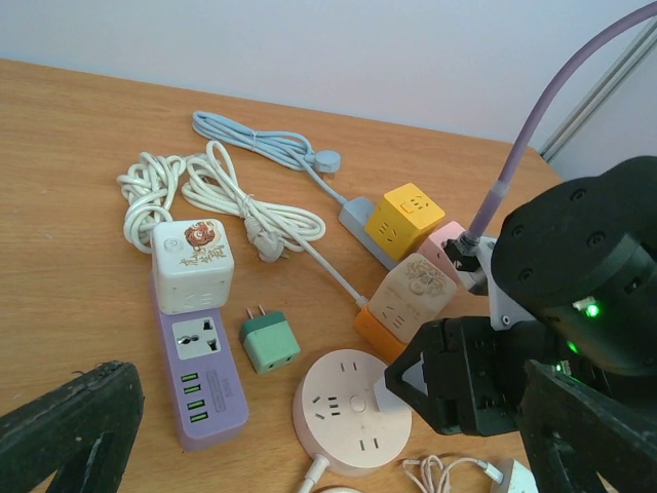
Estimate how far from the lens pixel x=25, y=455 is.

I'd estimate 0.061 m.

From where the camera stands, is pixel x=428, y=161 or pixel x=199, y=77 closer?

pixel x=199, y=77

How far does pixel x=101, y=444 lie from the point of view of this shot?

Estimated at 0.083 m.

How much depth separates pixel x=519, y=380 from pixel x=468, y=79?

Roughly 0.529 m.

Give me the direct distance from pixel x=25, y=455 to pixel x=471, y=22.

I'd say 0.767 m.

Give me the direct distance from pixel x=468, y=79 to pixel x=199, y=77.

About 0.480 m apart.

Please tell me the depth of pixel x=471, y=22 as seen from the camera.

It's roughly 0.652 m from the lens.

